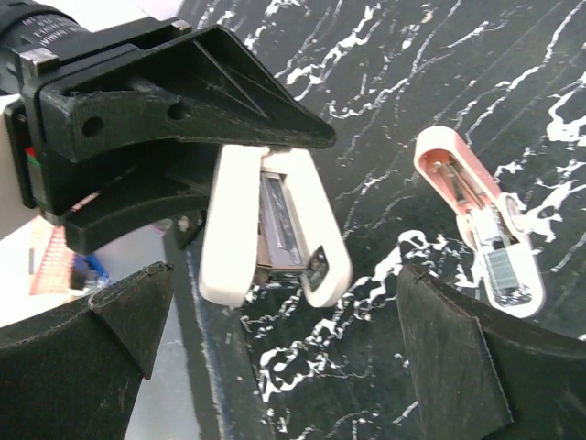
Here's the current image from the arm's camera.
1. How far the fingers are from the stapler at (274, 238)? Use a full sentence.
Right now, the stapler at (274, 238) is 0.016 m from the gripper tips.
